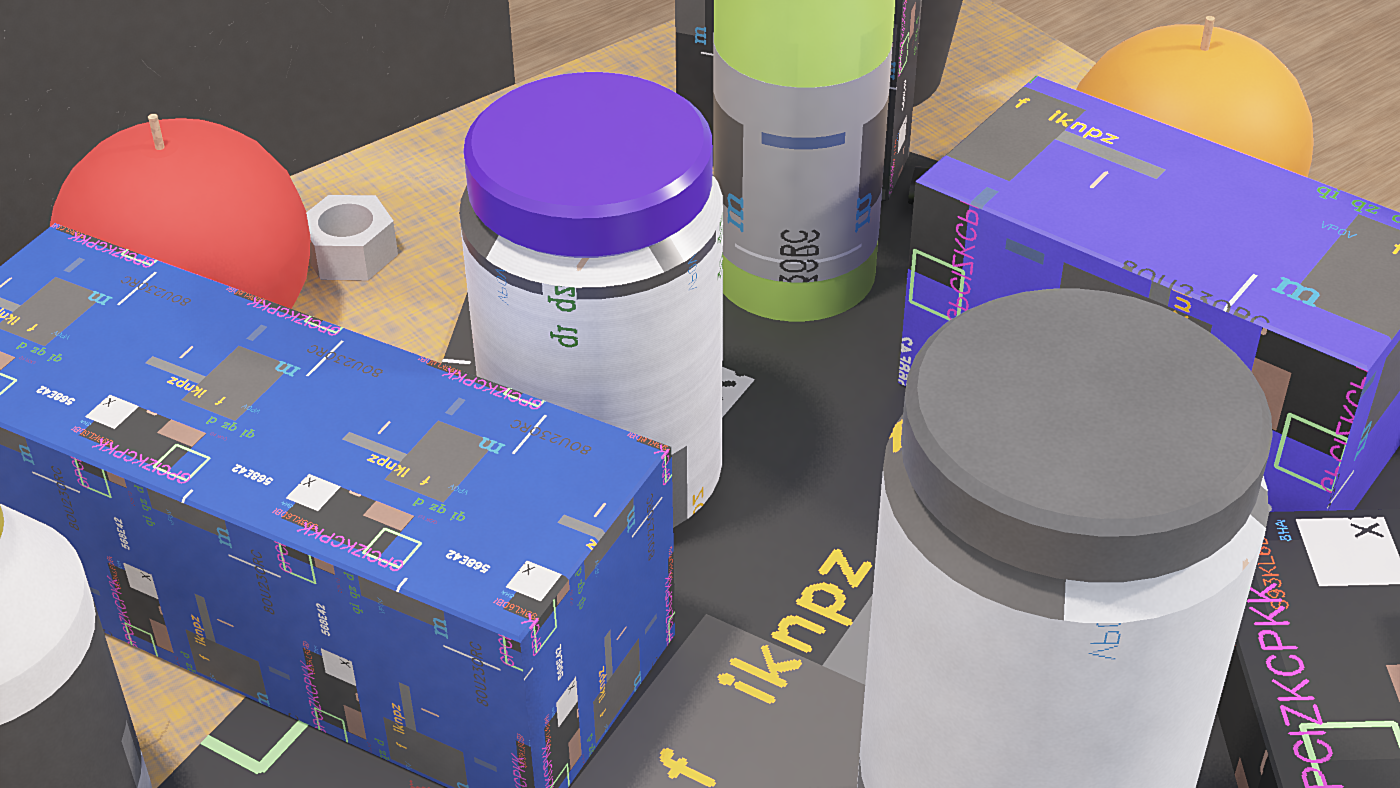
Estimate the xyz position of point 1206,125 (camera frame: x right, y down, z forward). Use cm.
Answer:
(14.4, -7.7, 56.0)

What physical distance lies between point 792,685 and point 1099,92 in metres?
0.21

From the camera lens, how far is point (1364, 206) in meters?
0.51

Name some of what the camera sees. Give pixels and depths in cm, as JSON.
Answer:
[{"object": "jar", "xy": [1062, 548], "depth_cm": 31.9}]

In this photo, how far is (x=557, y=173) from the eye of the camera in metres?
0.45

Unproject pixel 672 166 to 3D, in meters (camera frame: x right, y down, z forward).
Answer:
(-0.006, -0.053, 0.455)

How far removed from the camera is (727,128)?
1.822ft

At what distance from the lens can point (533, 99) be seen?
476 millimetres

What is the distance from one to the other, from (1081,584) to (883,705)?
64 millimetres

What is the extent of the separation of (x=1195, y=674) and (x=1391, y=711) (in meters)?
0.12

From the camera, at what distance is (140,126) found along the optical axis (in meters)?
0.56

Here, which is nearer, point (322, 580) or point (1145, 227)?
point (322, 580)

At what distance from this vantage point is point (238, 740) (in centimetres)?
47.4

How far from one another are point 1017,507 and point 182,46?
0.72 meters

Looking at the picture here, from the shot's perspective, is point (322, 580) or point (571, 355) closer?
point (322, 580)

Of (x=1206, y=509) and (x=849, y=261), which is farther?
(x=849, y=261)

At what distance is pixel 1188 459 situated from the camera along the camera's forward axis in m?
0.33

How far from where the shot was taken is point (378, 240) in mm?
601
